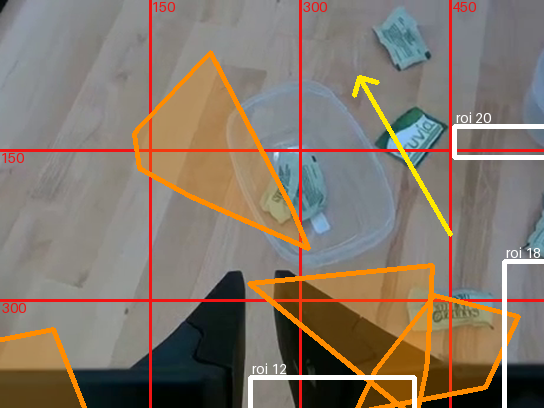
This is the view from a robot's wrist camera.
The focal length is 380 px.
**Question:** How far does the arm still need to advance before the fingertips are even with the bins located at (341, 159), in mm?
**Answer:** 231

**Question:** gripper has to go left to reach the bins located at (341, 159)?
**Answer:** No.

